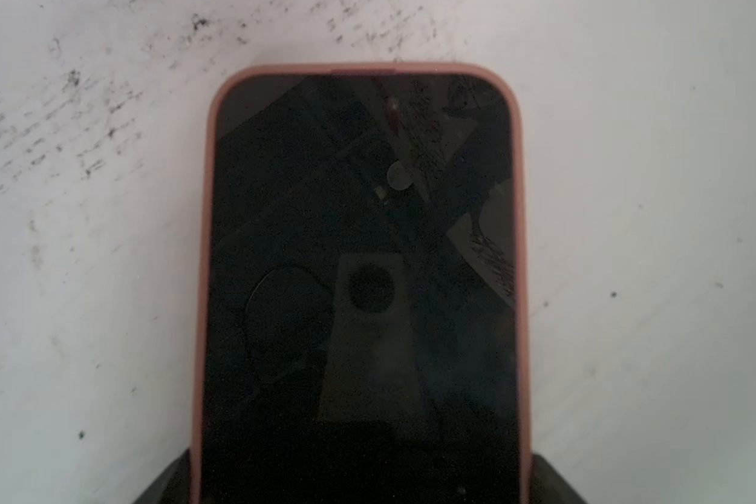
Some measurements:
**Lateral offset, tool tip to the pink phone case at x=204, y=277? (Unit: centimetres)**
3.3 cm left

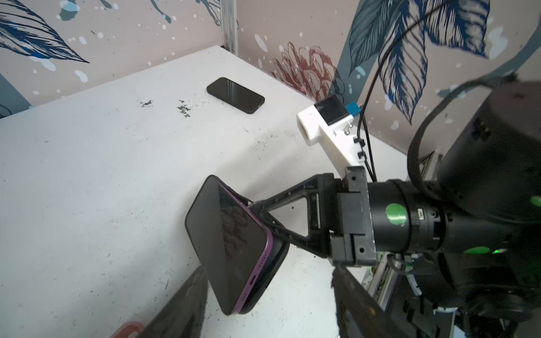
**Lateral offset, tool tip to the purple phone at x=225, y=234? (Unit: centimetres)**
4.0 cm left

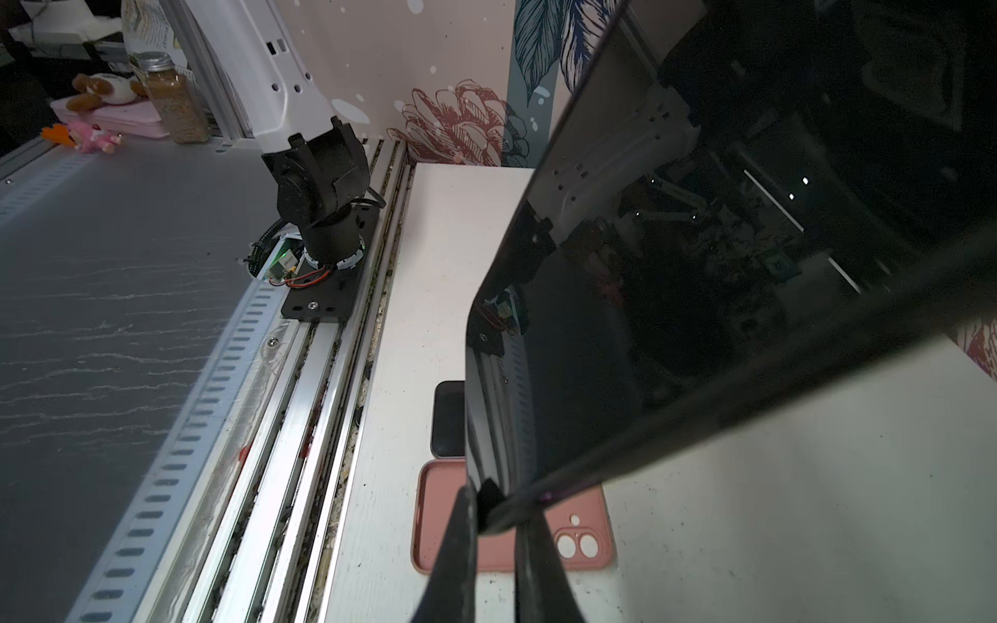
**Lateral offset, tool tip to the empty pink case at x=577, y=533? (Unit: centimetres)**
6.6 cm right

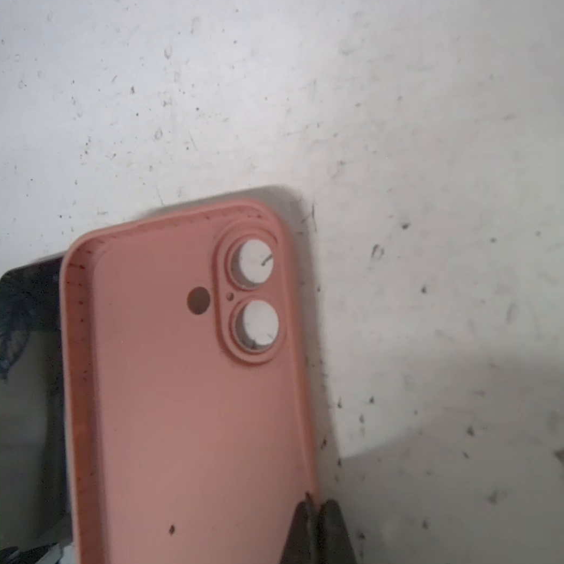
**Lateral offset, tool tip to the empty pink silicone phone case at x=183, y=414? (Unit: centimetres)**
4.0 cm left

